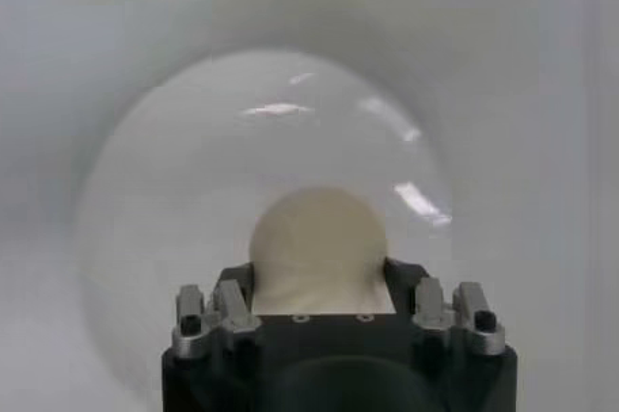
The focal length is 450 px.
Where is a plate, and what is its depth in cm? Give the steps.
Location: (136, 212)
Edges: (82, 278), (418, 128)
Apparent span = sqrt((418 - 82)^2 + (278 - 128)^2) = 368 px
Physical span ≈ 29.4 cm
Distance = focal length * physical span / apparent span = 450 * 29.4 / 368 = 36.0 cm
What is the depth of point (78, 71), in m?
0.34
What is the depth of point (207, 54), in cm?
37.1
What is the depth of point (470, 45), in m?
0.44
